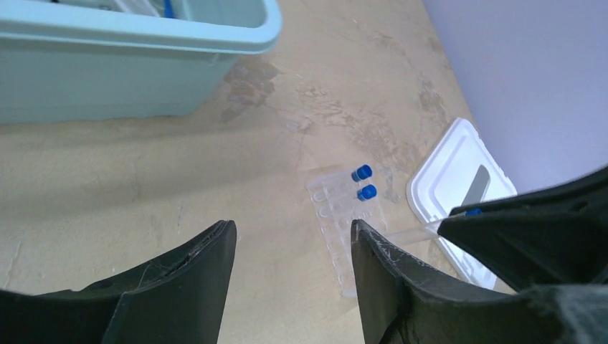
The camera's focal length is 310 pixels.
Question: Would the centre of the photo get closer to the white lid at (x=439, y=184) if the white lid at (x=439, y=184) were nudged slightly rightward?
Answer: no

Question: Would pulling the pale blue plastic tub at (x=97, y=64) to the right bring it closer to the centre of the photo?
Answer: yes

